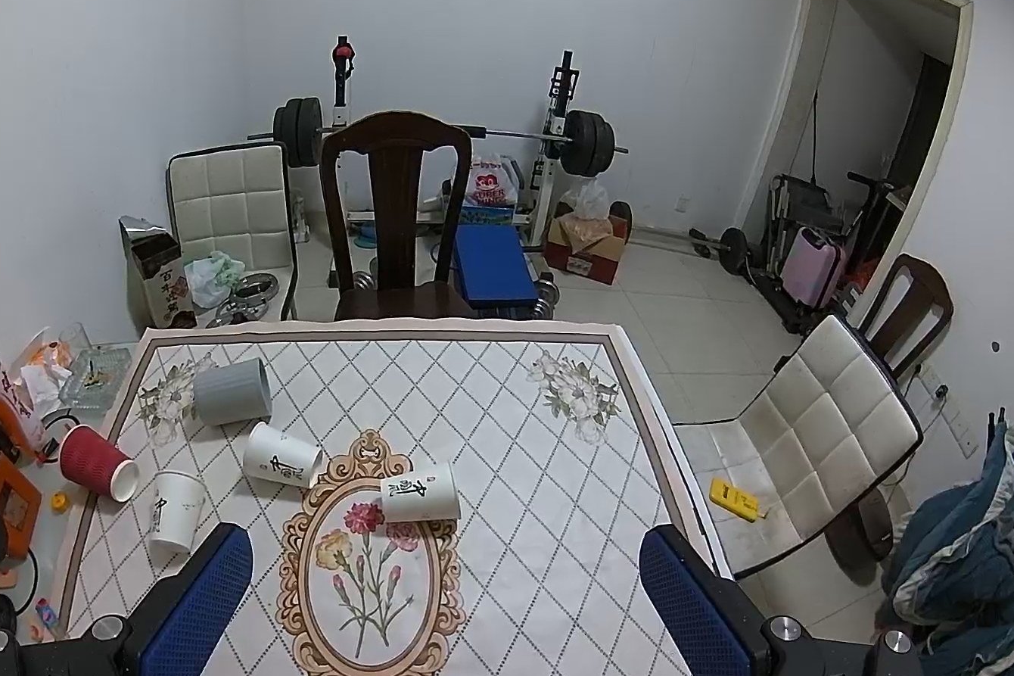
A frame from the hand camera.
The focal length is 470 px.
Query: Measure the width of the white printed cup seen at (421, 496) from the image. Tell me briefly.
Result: 0.059 m, roughly.
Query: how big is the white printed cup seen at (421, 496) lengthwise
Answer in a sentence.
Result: It's about 0.086 m long.
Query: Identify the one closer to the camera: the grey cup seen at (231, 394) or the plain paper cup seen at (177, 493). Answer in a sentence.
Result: The plain paper cup is nearer.
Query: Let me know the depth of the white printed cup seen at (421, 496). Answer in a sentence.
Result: That's 0.518 m.
